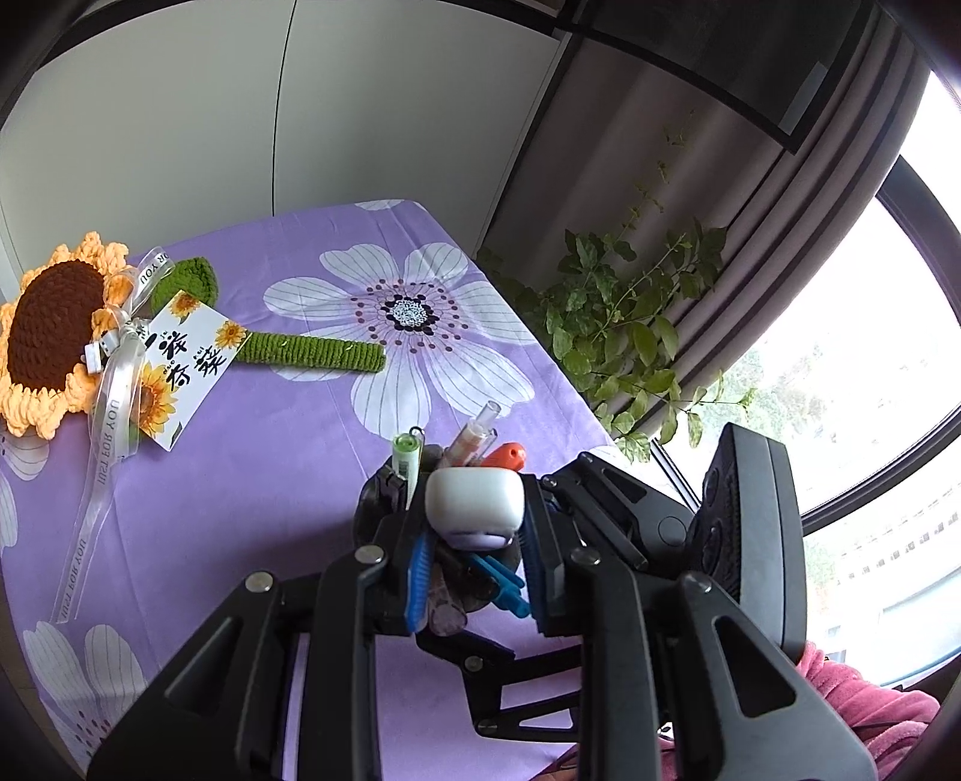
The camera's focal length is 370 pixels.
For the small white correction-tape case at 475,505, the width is 27 millimeters.
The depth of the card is 208 millimeters.
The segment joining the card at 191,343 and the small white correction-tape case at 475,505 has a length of 250 millimeters.
